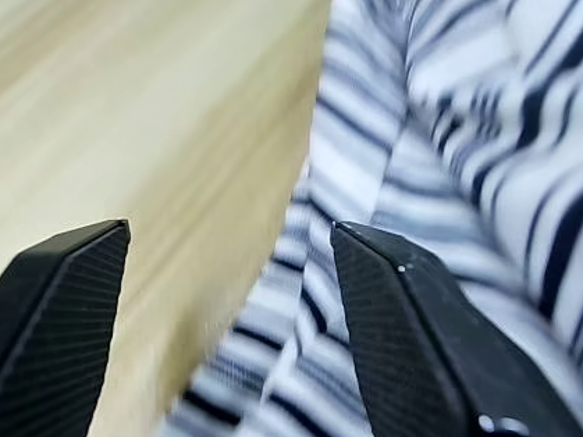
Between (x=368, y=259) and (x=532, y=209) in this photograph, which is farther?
(x=532, y=209)

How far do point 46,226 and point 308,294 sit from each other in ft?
0.30

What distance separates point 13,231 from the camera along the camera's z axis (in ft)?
0.45

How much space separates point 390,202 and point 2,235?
0.427 feet

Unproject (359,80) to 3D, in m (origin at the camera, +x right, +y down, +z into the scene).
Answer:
(0.023, -0.049, 0.151)

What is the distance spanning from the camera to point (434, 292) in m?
0.07

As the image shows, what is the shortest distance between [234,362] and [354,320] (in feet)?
0.11

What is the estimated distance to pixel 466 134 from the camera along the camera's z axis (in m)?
0.13

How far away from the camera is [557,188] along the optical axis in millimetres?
109

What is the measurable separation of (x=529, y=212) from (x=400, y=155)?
4.1cm

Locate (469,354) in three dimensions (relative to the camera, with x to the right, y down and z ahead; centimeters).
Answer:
(2.3, 1.8, 5.8)

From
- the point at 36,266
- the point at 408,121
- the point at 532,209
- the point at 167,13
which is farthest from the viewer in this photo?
the point at 167,13

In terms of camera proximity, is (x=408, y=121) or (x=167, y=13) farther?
(x=167, y=13)

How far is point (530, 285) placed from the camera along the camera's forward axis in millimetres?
107

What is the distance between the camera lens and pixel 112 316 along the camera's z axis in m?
0.09

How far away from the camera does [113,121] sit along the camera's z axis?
16.1 cm

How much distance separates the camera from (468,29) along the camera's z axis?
0.15 metres

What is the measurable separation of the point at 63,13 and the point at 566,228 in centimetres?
24.7

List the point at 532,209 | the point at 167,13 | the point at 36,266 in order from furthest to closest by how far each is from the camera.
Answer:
the point at 167,13 → the point at 532,209 → the point at 36,266

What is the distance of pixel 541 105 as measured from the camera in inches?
4.91

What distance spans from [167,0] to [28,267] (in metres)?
0.19

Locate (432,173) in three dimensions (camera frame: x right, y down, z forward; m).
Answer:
(0.042, -0.014, 0.134)
